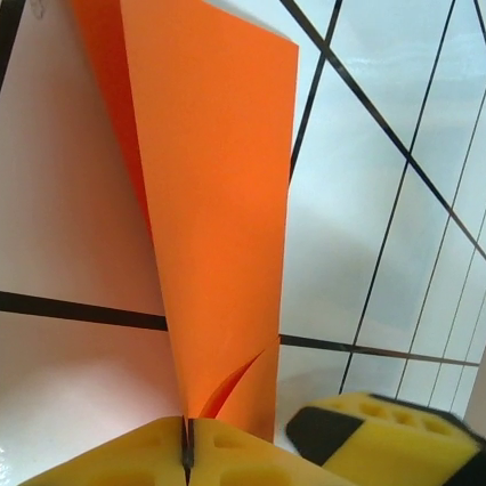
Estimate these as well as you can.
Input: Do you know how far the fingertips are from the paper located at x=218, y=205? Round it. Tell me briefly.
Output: The gap between the jaw tips and the paper located at x=218, y=205 is about 6cm.
